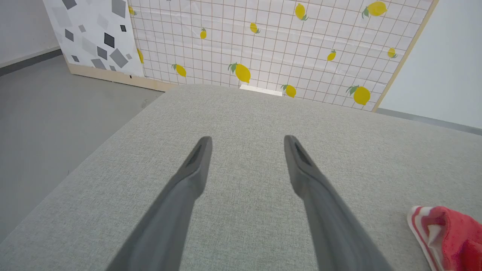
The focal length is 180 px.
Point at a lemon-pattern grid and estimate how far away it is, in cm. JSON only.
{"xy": [317, 50], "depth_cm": 81.1}
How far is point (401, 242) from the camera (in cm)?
18.6
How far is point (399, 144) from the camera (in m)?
0.320
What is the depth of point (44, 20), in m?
1.227
